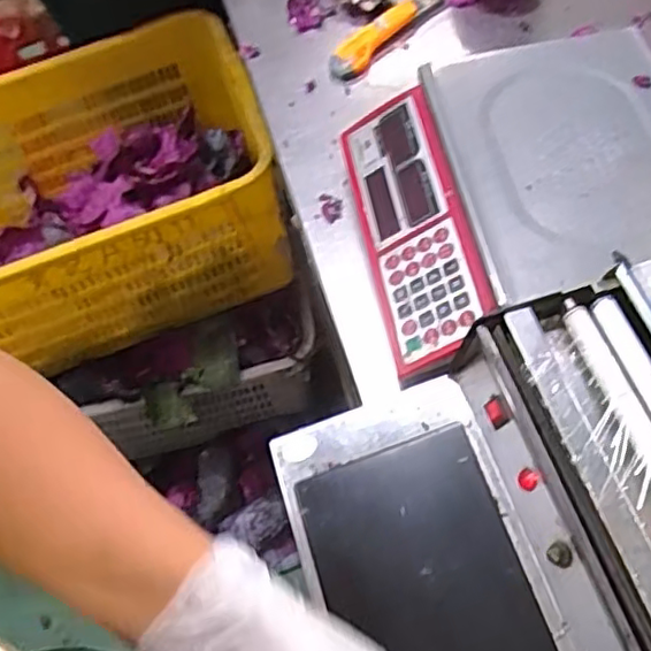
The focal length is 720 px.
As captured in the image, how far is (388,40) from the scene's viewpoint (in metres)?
0.891

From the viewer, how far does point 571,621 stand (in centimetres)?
39.7

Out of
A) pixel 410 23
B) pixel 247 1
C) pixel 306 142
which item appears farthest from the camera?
pixel 247 1

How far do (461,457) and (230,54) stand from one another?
101.2cm

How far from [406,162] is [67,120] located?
951 mm

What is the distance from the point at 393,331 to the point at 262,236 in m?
0.566

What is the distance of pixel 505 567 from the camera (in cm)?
42.5

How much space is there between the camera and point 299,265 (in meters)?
1.278

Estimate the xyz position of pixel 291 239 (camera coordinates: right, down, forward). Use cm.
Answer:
(-5.4, -14.0, 122.7)

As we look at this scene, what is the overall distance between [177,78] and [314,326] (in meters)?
0.501

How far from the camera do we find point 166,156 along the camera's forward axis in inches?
53.44

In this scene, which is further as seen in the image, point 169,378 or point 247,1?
point 169,378

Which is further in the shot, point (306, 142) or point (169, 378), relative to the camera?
point (169, 378)

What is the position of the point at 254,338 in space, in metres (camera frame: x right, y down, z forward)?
(-0.125, 0.027, 1.314)

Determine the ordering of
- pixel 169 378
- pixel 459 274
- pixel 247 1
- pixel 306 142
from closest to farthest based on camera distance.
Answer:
pixel 459 274 < pixel 306 142 < pixel 247 1 < pixel 169 378

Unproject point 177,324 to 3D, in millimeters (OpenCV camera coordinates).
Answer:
(-254, 3, 1282)

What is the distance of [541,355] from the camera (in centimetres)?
43.7

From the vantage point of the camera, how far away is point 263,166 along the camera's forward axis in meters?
1.037

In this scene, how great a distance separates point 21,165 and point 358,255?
105.5 cm

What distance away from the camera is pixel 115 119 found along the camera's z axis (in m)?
1.468

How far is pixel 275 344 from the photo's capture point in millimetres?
1311

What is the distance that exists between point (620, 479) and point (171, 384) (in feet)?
3.189
